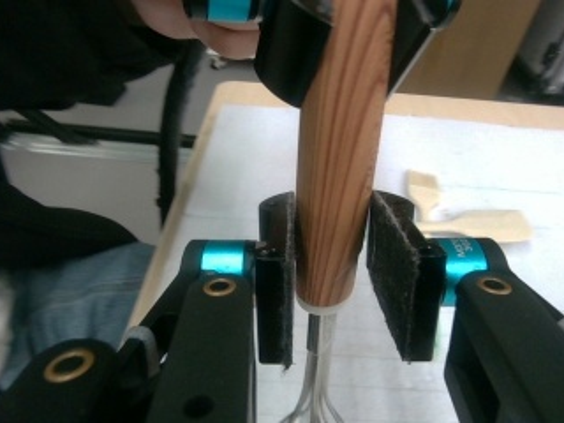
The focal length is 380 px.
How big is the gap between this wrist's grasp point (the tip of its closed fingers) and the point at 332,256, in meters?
0.018

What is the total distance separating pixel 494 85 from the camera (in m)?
1.790

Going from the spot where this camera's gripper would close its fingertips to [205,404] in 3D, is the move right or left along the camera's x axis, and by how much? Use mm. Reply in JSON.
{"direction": "left", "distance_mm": 22}

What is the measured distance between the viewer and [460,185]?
0.388 meters

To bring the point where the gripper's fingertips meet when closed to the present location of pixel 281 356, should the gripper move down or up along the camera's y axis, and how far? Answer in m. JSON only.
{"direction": "down", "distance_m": 0.024}

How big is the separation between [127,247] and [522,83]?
2296 mm

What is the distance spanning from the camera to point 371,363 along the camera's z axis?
25.0 centimetres

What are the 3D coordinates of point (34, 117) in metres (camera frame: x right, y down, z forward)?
(-0.914, -0.349, 1.429)

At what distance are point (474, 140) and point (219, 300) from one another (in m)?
0.471

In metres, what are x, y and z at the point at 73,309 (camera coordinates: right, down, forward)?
(-0.182, 0.085, 0.337)

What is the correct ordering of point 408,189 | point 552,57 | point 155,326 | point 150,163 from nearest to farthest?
point 155,326, point 408,189, point 150,163, point 552,57

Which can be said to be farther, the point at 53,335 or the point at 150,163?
the point at 150,163

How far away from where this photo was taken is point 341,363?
250mm

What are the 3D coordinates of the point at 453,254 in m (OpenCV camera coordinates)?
(0.035, 0.009, 0.076)

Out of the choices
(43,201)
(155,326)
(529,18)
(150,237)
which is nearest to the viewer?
(155,326)

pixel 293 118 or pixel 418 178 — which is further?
pixel 293 118

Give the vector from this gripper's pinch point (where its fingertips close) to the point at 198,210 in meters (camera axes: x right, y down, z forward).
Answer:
(-0.087, -0.009, 0.235)

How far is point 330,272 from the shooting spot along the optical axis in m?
0.096

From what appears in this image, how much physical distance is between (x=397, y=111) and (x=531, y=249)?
0.265m

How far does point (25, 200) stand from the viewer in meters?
0.337

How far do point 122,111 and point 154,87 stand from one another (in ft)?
0.795

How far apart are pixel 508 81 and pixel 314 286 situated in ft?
8.011

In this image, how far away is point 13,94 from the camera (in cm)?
26.8

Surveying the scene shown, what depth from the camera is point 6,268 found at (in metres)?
0.349

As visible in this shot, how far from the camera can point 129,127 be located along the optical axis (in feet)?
5.145

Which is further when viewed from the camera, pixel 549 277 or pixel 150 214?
pixel 150 214

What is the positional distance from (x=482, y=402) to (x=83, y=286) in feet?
1.194
